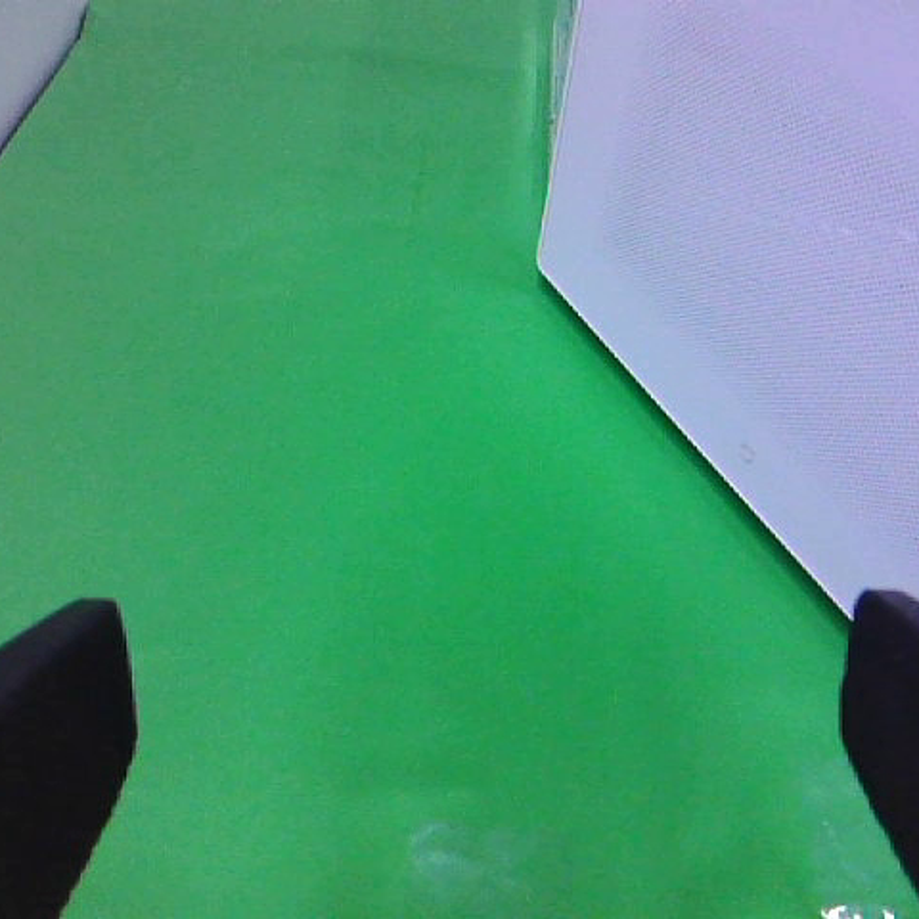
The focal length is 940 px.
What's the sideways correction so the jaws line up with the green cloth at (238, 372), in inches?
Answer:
left by 4.9 in
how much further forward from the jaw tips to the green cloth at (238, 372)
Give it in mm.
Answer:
363 mm
